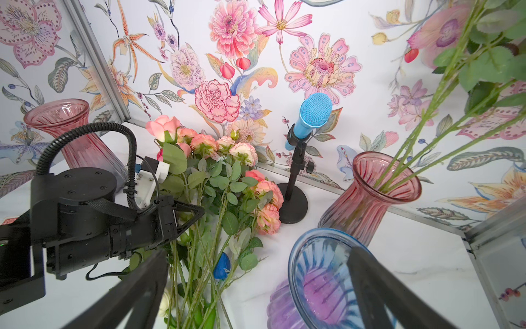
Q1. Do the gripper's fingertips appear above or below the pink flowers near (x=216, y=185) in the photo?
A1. below

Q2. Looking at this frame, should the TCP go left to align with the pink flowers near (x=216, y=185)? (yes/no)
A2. yes

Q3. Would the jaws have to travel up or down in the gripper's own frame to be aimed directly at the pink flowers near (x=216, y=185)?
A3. down

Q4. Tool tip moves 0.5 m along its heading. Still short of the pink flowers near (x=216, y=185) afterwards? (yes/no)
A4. no

